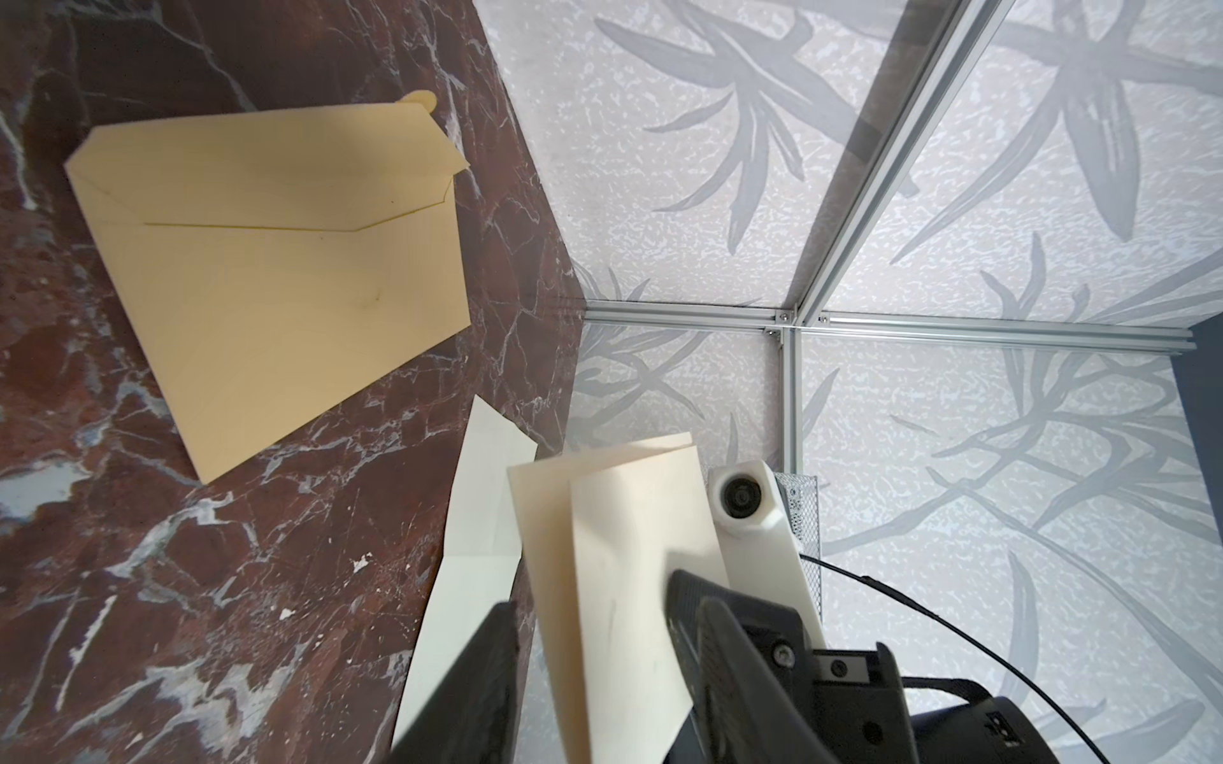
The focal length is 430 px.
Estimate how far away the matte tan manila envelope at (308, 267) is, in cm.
19.6
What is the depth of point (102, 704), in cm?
14.9
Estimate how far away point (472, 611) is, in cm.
41.3
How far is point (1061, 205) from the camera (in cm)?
49.4
